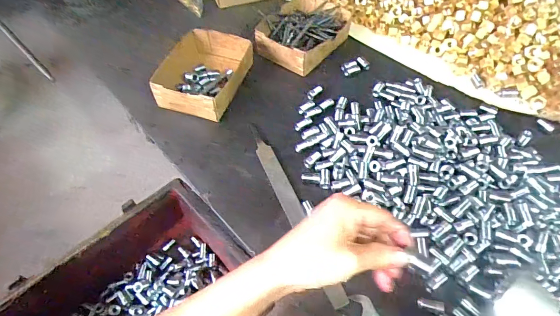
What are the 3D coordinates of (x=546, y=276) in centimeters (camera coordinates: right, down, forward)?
(31.1, 13.8, 41.5)

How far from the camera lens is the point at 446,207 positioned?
1.525ft

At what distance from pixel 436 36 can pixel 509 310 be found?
573 mm

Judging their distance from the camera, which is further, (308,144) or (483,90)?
(483,90)

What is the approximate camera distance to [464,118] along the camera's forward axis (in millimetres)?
578

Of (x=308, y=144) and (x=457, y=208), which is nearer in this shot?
(x=457, y=208)

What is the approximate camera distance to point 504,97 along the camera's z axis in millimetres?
615

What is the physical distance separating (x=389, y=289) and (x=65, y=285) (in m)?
0.47

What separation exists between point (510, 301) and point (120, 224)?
53.3 centimetres

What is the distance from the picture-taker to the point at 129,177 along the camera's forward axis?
1.42 m

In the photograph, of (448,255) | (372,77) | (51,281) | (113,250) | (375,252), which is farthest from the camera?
(372,77)

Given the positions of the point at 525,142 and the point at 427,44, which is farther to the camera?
the point at 427,44

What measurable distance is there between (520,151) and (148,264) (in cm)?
62.8

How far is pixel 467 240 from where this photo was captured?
1.456ft

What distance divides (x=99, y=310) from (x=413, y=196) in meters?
0.52

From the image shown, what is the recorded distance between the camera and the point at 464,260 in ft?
1.43

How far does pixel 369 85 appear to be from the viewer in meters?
0.63

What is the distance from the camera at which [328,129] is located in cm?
55.9

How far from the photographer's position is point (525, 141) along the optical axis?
21.46 inches

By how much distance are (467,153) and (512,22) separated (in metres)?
0.32

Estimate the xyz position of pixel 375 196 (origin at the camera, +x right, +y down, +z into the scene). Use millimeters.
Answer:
(130, 53, 482)

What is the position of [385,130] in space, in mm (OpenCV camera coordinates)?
(153, -40, 515)

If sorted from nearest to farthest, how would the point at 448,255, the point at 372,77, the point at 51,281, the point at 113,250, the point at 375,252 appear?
the point at 375,252 < the point at 448,255 < the point at 51,281 < the point at 113,250 < the point at 372,77
